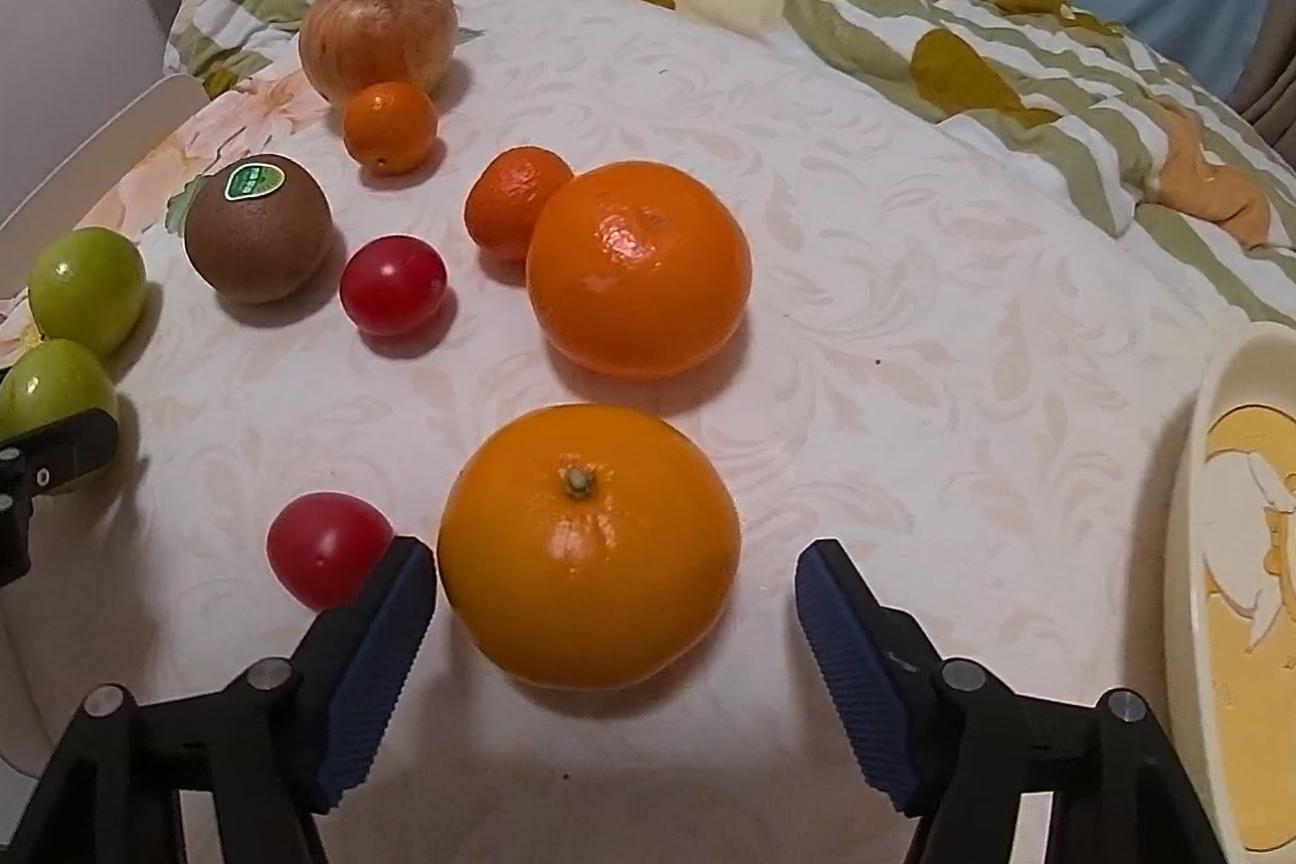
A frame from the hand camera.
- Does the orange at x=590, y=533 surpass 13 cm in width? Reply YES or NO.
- NO
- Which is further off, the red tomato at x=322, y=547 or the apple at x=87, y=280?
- The apple
